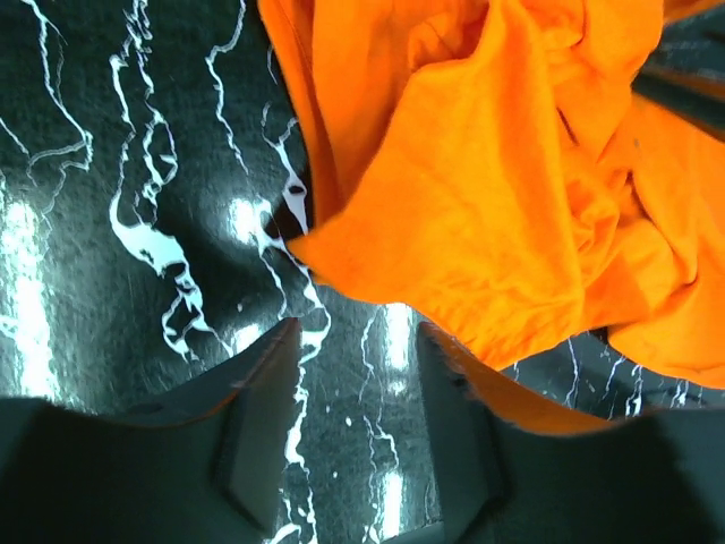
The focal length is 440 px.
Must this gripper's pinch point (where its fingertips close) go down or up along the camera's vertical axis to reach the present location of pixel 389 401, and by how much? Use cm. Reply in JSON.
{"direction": "down", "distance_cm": 4.9}

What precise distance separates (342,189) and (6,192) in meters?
0.122

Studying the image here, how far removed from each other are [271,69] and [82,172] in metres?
0.083

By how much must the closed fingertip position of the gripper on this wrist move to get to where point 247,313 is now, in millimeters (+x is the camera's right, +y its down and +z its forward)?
(-50, -3, 47)

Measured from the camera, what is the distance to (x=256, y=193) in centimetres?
18.8

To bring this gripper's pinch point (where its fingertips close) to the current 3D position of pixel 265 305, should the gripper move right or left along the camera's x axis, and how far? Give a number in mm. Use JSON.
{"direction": "left", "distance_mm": 42}

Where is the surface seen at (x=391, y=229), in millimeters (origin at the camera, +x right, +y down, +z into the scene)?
(12, -20, 192)

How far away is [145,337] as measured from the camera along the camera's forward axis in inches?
7.03

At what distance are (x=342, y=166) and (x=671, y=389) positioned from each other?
1.161 feet

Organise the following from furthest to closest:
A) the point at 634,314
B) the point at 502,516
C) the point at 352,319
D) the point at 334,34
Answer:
the point at 634,314 > the point at 352,319 > the point at 334,34 > the point at 502,516

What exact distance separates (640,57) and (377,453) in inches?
10.24

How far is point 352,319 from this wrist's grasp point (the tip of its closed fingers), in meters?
0.071

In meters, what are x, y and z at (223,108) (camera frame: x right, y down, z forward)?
(-0.056, -0.067, 0.176)

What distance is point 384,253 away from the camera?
0.194 metres

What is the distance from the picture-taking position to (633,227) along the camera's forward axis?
289 mm

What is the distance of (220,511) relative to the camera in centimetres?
6.8

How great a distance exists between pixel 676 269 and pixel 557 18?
0.652 feet

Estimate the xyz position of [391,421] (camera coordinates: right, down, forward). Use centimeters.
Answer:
(1.5, 8.0, 24.2)

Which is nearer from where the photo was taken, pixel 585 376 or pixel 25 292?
pixel 25 292

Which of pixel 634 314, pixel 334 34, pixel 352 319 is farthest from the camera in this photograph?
pixel 634 314

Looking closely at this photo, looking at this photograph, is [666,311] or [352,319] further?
[666,311]

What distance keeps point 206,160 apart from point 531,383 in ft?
0.780

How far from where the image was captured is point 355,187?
7.53 inches

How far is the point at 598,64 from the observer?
0.235 m

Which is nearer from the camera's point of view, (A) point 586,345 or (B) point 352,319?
(B) point 352,319

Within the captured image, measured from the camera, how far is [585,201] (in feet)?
0.841

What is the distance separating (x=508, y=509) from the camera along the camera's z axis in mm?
62
